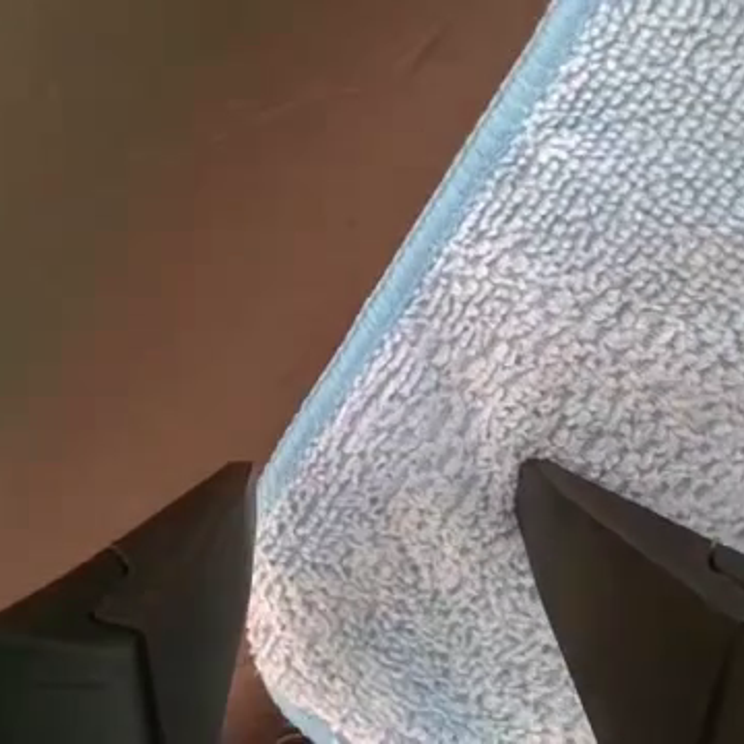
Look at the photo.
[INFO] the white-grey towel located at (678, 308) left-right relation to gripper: right
